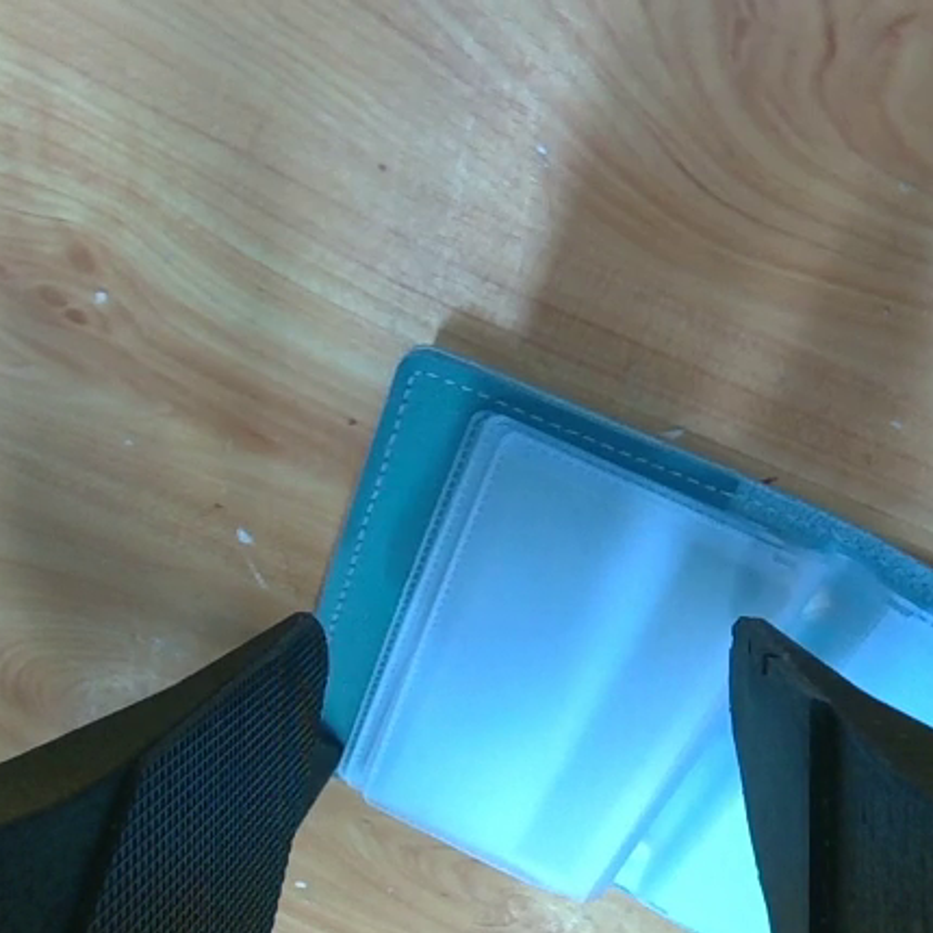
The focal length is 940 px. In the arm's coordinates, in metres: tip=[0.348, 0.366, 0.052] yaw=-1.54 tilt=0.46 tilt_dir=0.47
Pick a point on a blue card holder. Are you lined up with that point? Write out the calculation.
Blue card holder: pixel (556, 558)
Where the gripper would land: (553, 579)
Error right in the picture: about 0.000 m
Error up in the picture: about 0.005 m
Picture right, in the arm's axes = (cos(yaw), sin(yaw)) = (cos(-1.54), sin(-1.54)) = (0.031, -1.000)
Picture up, in the arm's axes = (-sin(yaw), cos(yaw)) = (1.000, 0.031)
Move = error right * picture right + error up * picture up = 0.000 * (0.031, -1.000) + 0.005 * (1.000, 0.031) = (0.005, 0.000) m
Goal = tip + move = (0.348, 0.366) + (0.005, 0.000) = (0.353, 0.366) m
Distance to move = sqrt(0.005^2 + 0.000^2) = 0.005 m
Lined up (within 0.02 m)? 0.005 < 0.02, so yes
